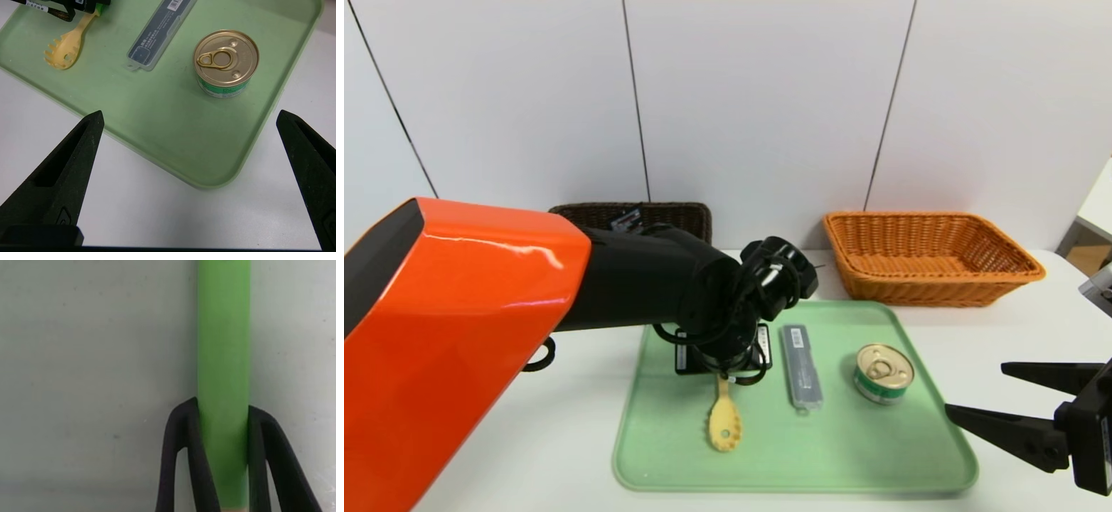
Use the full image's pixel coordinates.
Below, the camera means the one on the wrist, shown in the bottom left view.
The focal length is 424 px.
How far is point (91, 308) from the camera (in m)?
0.121
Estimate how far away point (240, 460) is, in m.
0.117
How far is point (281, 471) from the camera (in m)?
0.105
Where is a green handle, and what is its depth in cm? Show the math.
Pixel: (222, 322)
Edges: (197, 367), (249, 367)
Span in the image = 249 - 197 = 52 px
Real span ≈ 1.4 cm
Distance = focal length · real span / span in the image = 424 · 1.4 / 52 = 11.4 cm
